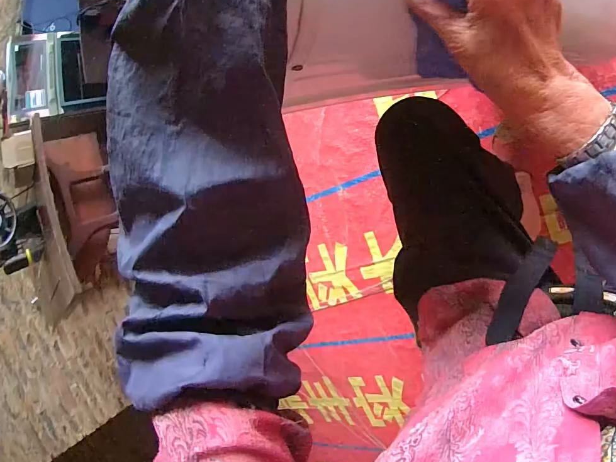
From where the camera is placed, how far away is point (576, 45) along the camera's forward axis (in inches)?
26.05

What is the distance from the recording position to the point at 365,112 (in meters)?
1.027

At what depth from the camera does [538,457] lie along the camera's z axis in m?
0.141

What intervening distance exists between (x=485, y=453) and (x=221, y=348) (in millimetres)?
143

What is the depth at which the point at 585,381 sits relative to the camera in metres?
0.168

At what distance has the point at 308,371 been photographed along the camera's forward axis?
1.500 metres

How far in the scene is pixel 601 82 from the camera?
64.3 centimetres

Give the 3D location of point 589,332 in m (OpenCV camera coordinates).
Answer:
(0.196, 0.078, 0.220)

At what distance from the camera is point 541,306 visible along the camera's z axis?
0.307 metres

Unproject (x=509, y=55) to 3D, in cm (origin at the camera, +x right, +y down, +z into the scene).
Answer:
(11.0, -10.3, 18.5)

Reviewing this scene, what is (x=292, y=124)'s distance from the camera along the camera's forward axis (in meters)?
1.254

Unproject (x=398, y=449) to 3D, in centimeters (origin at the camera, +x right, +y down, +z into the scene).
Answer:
(4.0, 11.8, 18.3)

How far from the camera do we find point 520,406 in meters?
0.174

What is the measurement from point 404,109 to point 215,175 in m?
0.395
